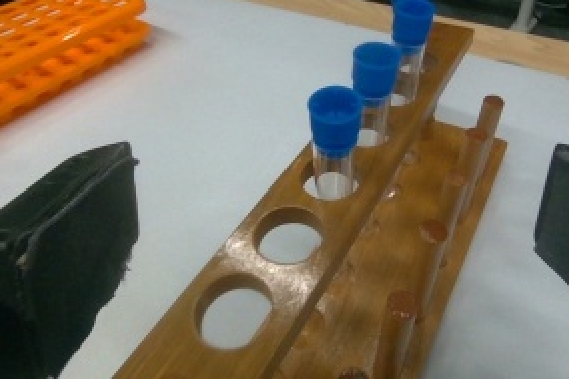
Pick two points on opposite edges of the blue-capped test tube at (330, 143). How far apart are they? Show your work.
Real size ≈ 1.3 cm
Endpoints: (313, 143), (355, 143)
Size in pixels = 355 - 313 = 42 px
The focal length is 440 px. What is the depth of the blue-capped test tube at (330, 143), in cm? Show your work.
Depth = focal length · real size / size in pixels = 440 · 1.3 / 42 = 13.6 cm
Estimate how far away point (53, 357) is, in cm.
6.5
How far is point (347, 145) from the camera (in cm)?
13.3
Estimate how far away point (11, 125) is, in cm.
35.5
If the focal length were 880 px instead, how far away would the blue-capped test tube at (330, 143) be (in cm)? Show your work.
Depth = focal length · real size / size in pixels = 880 · 1.3 / 42 = 27.2 cm
